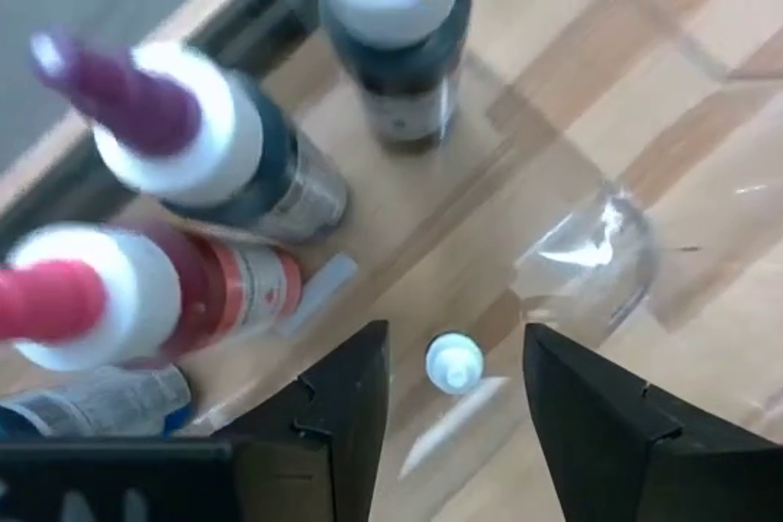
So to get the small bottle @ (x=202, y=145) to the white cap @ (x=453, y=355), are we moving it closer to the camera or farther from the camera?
farther
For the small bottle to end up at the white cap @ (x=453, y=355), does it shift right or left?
right
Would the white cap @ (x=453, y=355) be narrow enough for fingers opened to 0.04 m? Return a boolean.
true
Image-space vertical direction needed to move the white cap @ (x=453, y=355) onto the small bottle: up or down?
up
